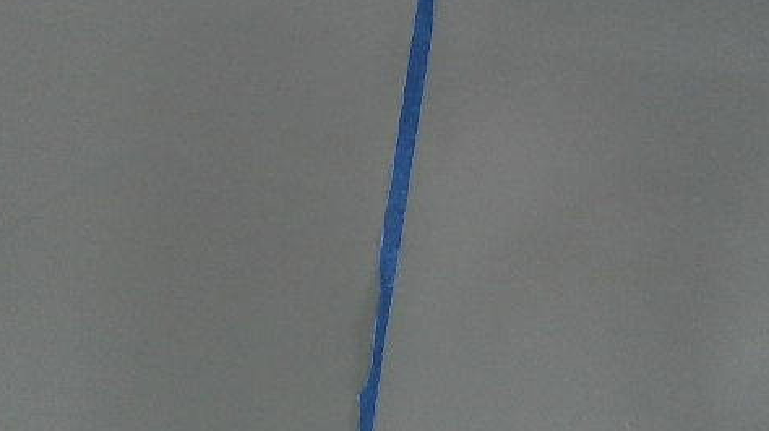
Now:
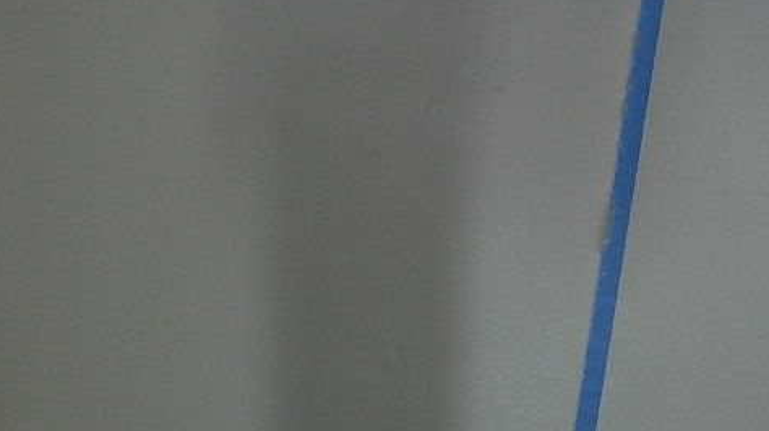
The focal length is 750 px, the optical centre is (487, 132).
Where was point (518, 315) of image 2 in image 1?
out of view
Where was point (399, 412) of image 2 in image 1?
out of view
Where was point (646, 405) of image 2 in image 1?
out of view
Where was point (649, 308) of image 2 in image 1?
out of view
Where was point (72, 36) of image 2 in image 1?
[691, 205]
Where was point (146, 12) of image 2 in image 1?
out of view
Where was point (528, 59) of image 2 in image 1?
out of view
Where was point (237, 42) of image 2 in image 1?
out of view
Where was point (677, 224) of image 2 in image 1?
out of view
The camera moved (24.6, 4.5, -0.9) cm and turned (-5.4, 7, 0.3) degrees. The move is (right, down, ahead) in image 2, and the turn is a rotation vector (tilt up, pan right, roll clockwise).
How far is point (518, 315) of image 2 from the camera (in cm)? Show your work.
Same point in image 1: out of view, so can't triangulate
Estimated depth ~ 34.8 cm
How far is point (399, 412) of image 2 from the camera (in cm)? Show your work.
Same point in image 1: out of view, so can't triangulate
Estimated depth ~ 35.5 cm
